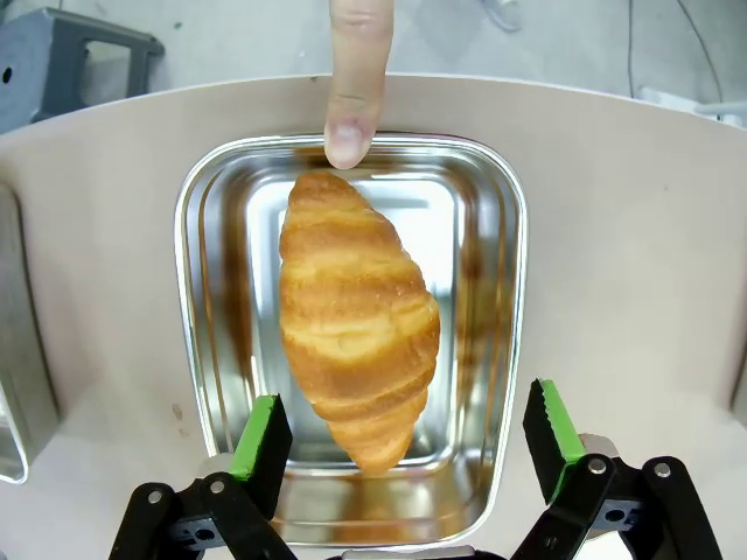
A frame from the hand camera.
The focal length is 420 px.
For the bread, the width is 6.5cm.
When the bread and the container at x=447, y=191 are compared by distance to the camera, the closer is the bread.
